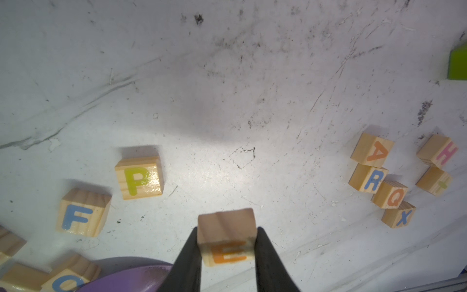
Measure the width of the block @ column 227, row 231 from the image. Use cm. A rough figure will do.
Something like 3 centimetres.
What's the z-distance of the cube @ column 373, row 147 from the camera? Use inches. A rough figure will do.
It's roughly 7 inches from the lens.
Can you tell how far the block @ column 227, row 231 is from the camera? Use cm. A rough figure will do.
8 centimetres.
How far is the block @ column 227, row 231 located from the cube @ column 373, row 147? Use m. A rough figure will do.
Close to 0.18 metres.
